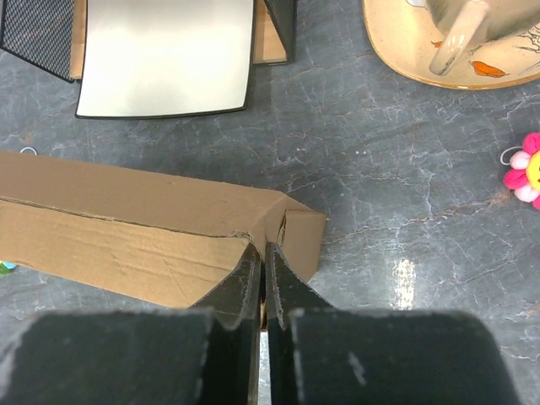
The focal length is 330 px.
To center the gripper on the box near x=156, y=238, go left or right?
left

Lateral offset direction of the beige mug relative to the TCP: left or right?
right

If we only count the gripper's forward direction, how far is the matching saucer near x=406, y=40 from the fingertips?
23.9 centimetres

Is the matching saucer further left than the gripper is?
nope

